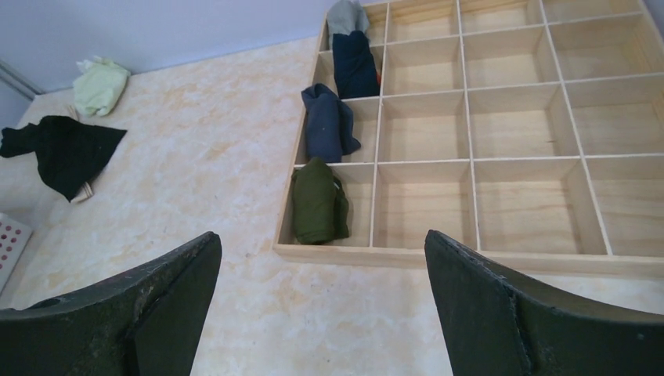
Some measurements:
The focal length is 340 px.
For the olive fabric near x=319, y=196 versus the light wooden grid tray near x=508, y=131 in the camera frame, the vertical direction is down.
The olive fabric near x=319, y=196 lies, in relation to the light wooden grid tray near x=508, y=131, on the left side of it in the image.
